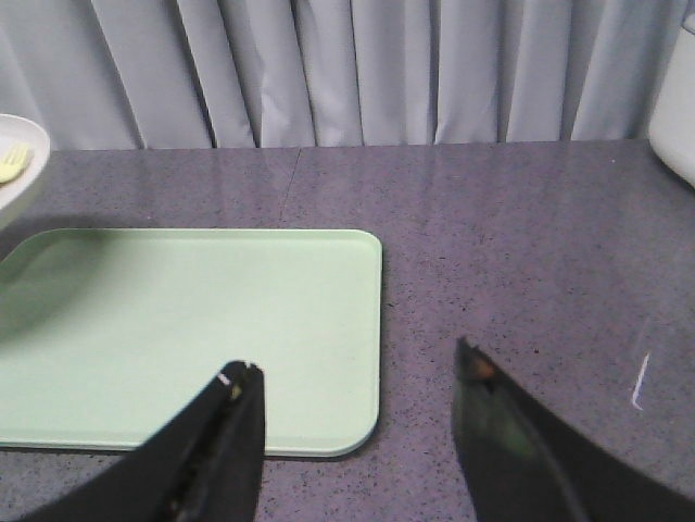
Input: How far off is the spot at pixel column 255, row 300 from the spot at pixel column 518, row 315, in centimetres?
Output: Roughly 23.0 centimetres.
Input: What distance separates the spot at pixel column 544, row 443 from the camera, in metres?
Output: Roughly 0.077 metres.
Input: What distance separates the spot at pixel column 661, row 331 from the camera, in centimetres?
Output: Roughly 43.4 centimetres.
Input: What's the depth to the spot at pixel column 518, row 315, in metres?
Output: Roughly 0.456 metres.
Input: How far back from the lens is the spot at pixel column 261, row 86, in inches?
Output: Roughly 29.1 inches.
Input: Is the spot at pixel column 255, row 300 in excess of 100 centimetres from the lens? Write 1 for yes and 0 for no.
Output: 0
